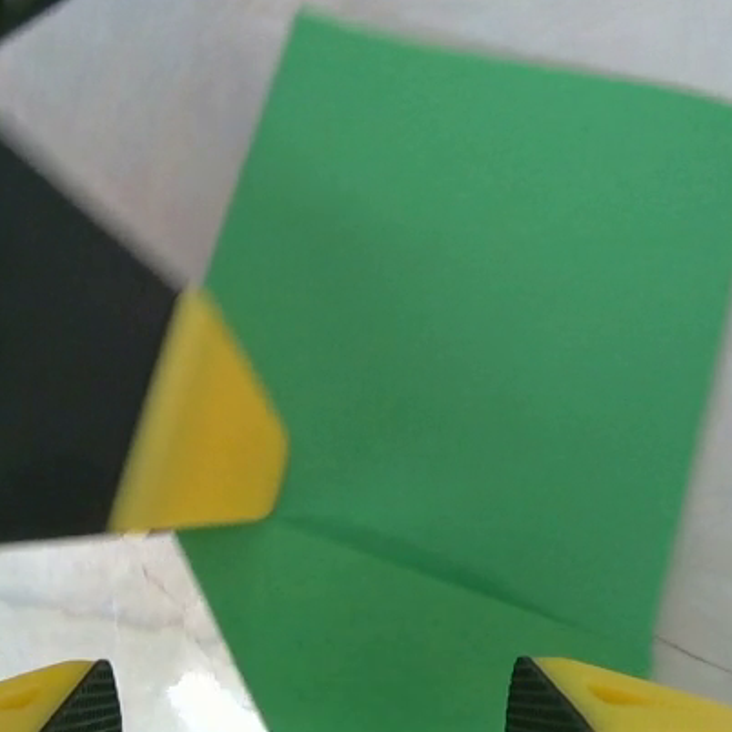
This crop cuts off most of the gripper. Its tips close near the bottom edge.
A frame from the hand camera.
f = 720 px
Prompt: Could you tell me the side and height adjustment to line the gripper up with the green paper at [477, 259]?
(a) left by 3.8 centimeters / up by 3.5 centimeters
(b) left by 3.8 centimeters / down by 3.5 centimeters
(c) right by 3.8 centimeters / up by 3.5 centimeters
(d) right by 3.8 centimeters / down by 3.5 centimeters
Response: c

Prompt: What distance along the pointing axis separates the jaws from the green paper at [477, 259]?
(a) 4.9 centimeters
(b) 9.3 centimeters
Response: b

